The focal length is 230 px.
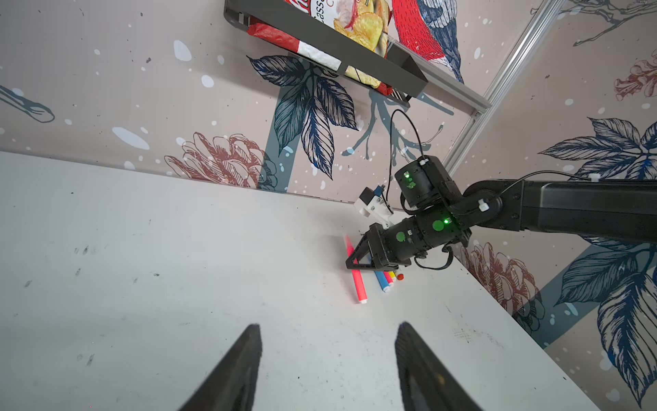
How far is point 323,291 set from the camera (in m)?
0.426

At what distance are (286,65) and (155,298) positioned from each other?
489mm

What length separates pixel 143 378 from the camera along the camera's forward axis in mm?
242

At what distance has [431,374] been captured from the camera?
0.215 ft

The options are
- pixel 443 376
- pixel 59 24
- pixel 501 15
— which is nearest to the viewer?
pixel 443 376

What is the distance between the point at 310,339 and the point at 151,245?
285 millimetres

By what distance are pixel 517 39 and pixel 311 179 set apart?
0.732 meters

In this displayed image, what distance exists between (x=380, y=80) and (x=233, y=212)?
396 millimetres

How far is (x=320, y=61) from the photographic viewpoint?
402 millimetres

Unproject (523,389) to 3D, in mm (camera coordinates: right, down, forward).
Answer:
(362, 326, 426)

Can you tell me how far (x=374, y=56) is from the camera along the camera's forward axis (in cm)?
41.5

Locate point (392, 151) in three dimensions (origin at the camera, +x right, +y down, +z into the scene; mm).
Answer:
(218, -153, 772)

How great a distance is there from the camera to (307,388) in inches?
11.54

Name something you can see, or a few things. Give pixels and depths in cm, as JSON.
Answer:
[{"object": "blue pen", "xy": [382, 281], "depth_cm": 50.0}, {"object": "counter", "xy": [178, 249], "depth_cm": 37.9}]

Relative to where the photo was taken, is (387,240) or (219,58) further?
(219,58)

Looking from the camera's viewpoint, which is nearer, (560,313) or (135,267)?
(135,267)

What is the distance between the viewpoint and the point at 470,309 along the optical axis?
556mm

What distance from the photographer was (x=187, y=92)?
19.23 inches
